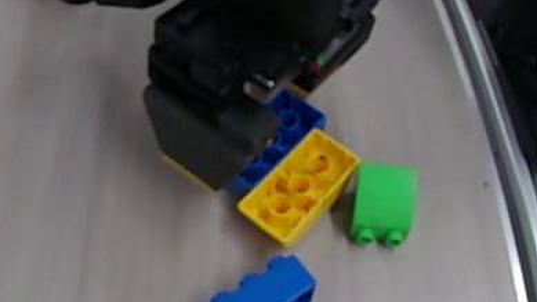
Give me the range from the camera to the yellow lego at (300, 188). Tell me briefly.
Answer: Roughly 29.9 cm.
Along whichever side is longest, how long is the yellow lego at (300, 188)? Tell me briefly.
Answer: About 6.2 cm, I think.
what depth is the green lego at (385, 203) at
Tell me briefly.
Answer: It's roughly 27.5 cm from the lens.
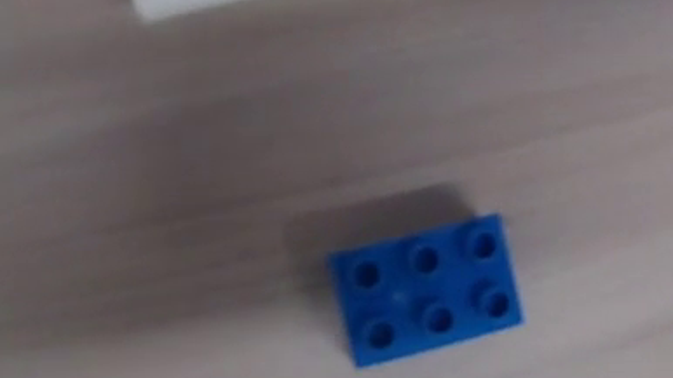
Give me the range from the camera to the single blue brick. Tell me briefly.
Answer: Roughly 19.0 cm.
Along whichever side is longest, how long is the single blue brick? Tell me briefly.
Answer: About 4.8 cm, I think.
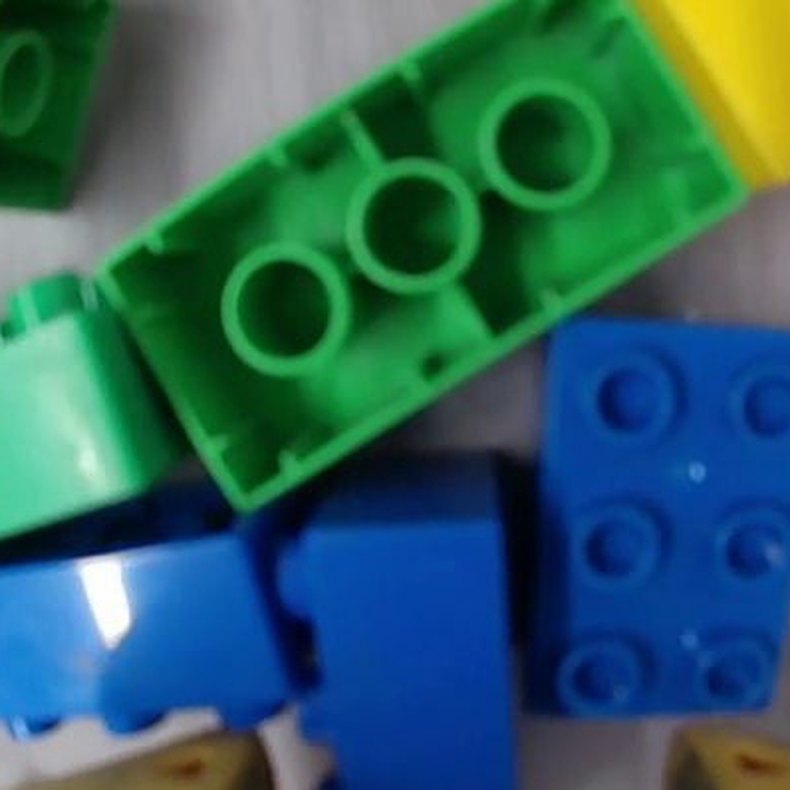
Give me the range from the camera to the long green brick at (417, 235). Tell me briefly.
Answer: Roughly 9.1 cm.
